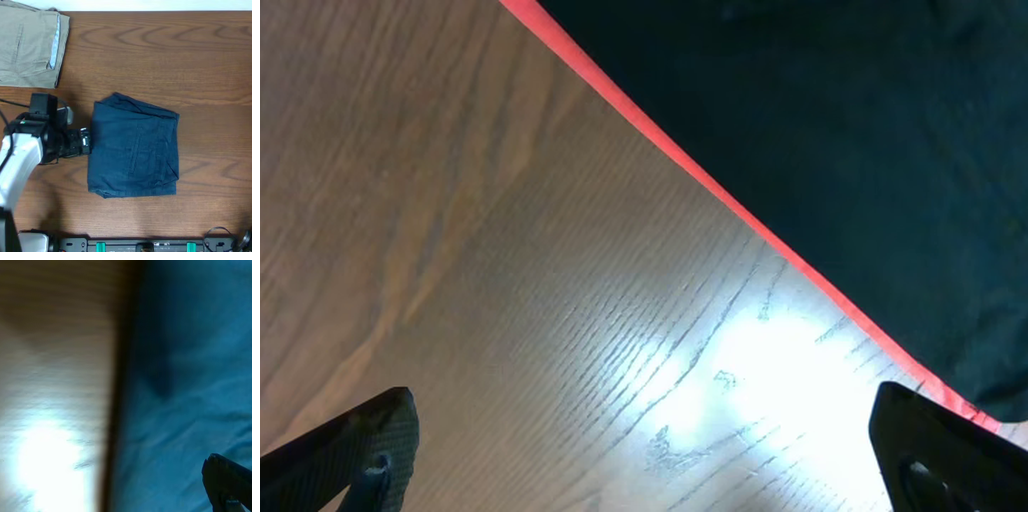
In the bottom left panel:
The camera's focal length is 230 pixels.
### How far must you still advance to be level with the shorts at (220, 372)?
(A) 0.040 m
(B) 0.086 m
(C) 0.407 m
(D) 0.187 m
B

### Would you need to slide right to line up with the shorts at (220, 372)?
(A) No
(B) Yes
B

